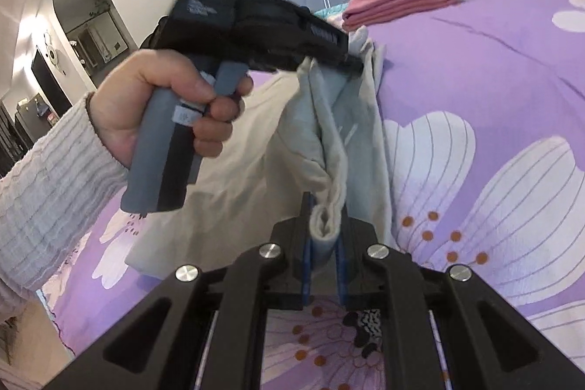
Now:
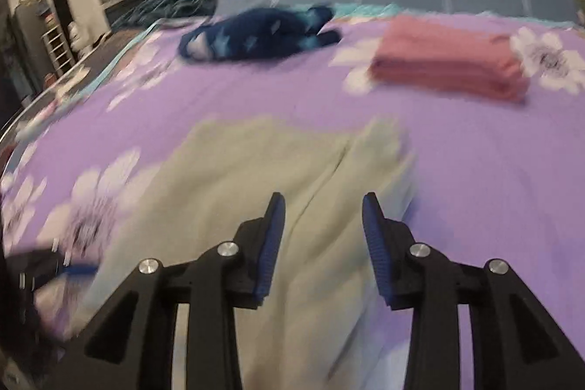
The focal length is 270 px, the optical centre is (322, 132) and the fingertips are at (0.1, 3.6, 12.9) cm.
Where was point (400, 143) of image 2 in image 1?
[372, 42]
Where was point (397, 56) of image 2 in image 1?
[360, 7]
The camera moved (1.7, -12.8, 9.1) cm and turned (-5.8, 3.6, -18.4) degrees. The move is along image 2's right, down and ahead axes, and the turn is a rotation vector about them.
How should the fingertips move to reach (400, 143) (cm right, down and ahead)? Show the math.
In image 1: (372, 42)
Lens distortion: small
With the camera's turn undone = (372, 42) rotated by (5.8, -3.6, 18.4) degrees = (387, 31)
Parallax in y = 31 - 143 = -112 px
Pixels from centre = 31 - 132 = -101 px
Depth = (focal length · move down - pixels from centre · move ahead) / parallax = (270 · (-12.8) - (-101) · 9.1) / (-112) = (-3456 - (-919.1)) / (-112) = -2536.9 / (-112) = 22.7 cm
Right of the camera ≈ 6.8 cm
Down from the camera ≈ 0.9 cm
Offset = (right, down, depth) - fingertips = (6.8, 0.9, 22.7) - (0.1, 3.6, 12.9) = (6.7, -2.7, 9.8) cm
Is that point where the fingertips would close? no
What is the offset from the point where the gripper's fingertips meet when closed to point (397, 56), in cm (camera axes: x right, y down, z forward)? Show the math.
In image 1: (360, 7)
Lens distortion: too large to triangulate
Depth by eye ≈ 29.7 cm
Right of the camera ≈ 8.8 cm
Down from the camera ≈ -8.8 cm
Offset = (right, down, depth) - fingertips = (8.8, -8.8, 29.7) - (0.1, 3.6, 12.9) = (8.7, -12.4, 16.8) cm
Is that point where the fingertips would close? no
